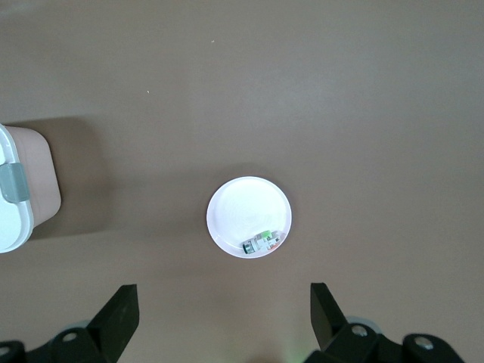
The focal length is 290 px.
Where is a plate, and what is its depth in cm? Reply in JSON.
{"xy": [249, 206], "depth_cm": 64.2}
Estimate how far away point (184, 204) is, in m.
0.65
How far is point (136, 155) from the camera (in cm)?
62.8
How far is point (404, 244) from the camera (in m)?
0.67
